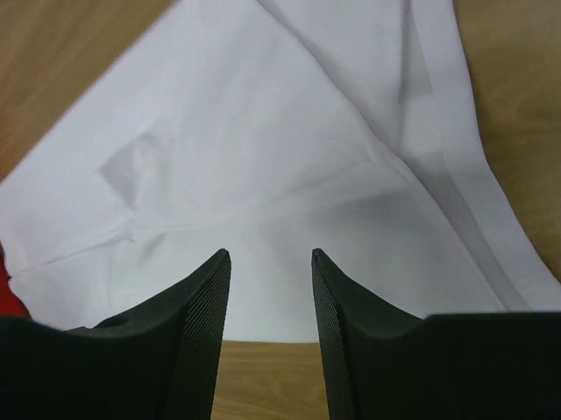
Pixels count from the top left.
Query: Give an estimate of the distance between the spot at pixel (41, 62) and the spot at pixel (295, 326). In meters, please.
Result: about 0.315 meters
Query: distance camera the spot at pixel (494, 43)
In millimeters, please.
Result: about 128 millimeters
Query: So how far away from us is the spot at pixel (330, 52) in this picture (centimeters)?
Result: about 16.2 centimeters
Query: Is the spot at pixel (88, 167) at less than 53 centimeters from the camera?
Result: yes
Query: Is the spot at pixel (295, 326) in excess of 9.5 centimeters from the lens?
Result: yes
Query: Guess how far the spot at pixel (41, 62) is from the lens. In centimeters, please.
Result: about 30.2 centimeters
